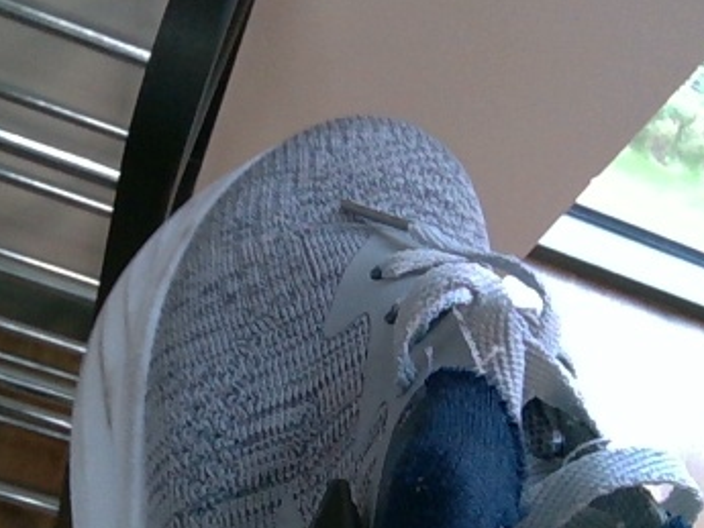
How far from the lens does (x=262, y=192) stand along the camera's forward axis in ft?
0.54

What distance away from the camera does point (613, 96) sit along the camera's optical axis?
0.48 meters

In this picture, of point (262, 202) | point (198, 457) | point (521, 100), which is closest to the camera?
point (198, 457)

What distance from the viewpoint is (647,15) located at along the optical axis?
0.44 meters

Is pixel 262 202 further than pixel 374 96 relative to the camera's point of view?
No

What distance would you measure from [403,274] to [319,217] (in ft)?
0.10

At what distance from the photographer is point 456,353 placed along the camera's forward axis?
0.10 metres

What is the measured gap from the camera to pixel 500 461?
78 millimetres

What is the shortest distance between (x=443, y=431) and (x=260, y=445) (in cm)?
5.0

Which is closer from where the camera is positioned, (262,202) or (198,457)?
(198,457)

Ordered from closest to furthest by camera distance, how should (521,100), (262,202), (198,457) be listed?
1. (198,457)
2. (262,202)
3. (521,100)

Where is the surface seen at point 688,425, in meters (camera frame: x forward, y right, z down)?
(1.098, 0.451, 0.217)

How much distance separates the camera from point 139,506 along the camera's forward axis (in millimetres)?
120

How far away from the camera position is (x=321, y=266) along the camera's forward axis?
0.14 metres

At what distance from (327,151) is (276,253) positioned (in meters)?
0.03

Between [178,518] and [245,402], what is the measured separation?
0.02 meters

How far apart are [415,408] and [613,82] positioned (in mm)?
429

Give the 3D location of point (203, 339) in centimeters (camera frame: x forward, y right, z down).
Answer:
(13.8, -2.6, 1.3)

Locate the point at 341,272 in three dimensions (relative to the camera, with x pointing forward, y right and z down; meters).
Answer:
(0.142, -0.002, 0.002)

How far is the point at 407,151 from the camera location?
0.18 meters

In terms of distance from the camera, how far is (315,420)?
0.393 feet

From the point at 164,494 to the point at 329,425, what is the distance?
0.090 ft
